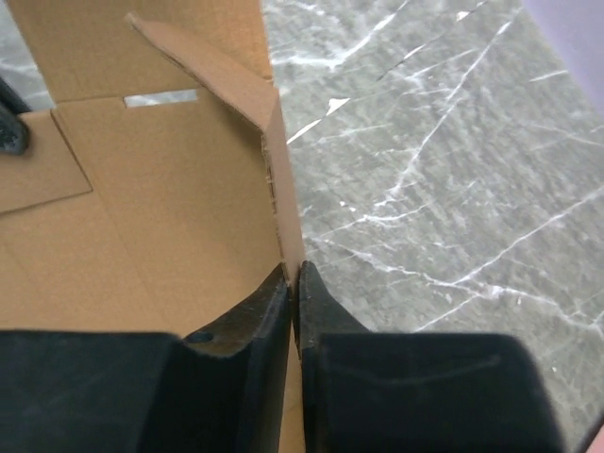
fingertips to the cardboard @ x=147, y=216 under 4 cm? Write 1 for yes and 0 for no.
0

